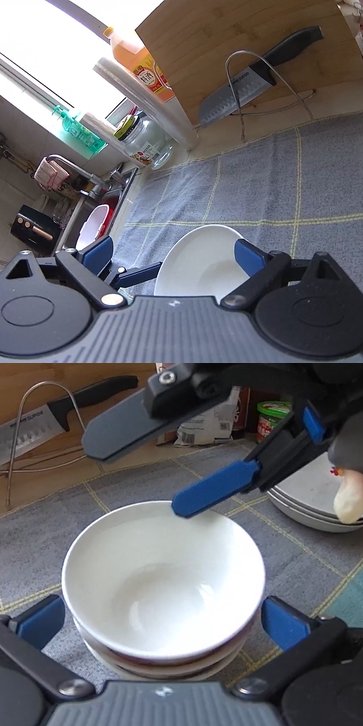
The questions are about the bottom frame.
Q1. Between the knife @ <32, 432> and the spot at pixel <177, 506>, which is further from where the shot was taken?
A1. the knife @ <32, 432>

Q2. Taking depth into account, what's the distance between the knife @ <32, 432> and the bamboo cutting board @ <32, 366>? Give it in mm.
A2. 94 mm

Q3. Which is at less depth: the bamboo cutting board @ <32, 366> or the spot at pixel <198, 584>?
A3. the spot at pixel <198, 584>

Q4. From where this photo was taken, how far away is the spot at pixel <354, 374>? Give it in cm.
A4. 9.8 cm

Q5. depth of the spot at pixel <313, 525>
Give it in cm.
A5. 32.8 cm

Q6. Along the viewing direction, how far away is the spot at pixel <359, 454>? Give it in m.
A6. 0.119 m

